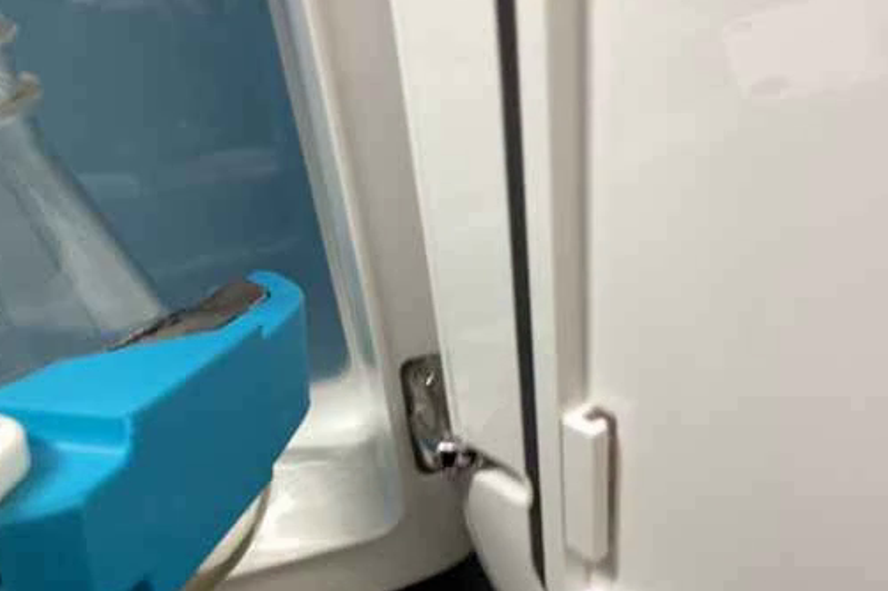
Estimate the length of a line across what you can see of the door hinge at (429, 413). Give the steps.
Physical size: about 2.8 cm
Edge pixels: (409, 362), (453, 472)
Apparent size = sqrt((453 - 409)^2 + (472 - 362)^2) = 118 px
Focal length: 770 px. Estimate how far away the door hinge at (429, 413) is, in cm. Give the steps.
Depth = focal length * physical size / apparent size = 770 * 2.8 / 118 = 18.3 cm
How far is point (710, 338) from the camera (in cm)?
11.5
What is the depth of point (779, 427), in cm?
11.3
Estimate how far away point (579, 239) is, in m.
0.125
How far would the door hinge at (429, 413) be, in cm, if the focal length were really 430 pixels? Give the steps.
Depth = focal length * physical size / apparent size = 430 * 2.8 / 118 = 10.2 cm
